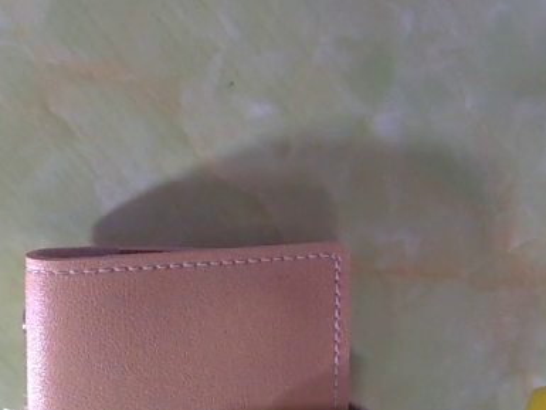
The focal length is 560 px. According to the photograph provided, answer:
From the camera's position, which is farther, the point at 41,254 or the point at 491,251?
the point at 491,251

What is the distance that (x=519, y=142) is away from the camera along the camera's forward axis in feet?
0.539

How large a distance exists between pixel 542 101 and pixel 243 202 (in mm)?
93

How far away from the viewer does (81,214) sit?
0.432 feet

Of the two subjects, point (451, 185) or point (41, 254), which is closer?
point (41, 254)

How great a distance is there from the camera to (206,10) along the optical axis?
134 millimetres

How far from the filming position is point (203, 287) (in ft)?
0.408

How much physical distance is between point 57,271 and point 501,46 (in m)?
0.131

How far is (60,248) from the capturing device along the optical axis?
0.127 meters

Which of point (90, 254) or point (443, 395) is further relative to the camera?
point (443, 395)

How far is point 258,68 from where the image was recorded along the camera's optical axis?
0.457ft

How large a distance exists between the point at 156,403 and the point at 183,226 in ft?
0.139

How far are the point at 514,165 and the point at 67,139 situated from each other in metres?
0.123

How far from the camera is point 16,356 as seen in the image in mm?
131

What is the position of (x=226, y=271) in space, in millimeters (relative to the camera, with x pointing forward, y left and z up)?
(126, 11, -15)

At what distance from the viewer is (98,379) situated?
0.118 metres

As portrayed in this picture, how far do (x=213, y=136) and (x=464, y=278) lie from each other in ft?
0.276

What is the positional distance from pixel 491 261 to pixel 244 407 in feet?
0.281

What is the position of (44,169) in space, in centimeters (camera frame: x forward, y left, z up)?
(12.8, 5.4, 0.8)

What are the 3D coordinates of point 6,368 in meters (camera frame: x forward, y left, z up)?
(0.131, 0.065, -0.040)

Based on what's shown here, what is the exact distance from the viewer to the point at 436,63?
15.3 centimetres
